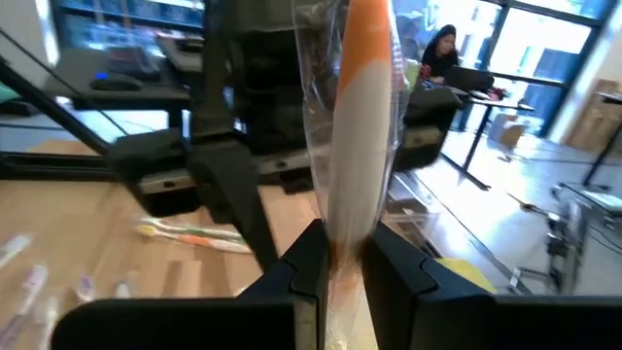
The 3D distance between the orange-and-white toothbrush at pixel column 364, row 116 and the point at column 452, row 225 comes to 96.8 inches.
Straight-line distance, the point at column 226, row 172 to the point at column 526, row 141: 211.8 inches.
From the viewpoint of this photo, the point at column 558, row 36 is 152.4 inches away.
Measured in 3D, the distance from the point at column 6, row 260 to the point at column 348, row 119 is 20.6 inches.
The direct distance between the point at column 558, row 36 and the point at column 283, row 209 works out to 189.4 inches.
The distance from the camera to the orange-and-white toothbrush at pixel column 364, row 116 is 2.9 inches.
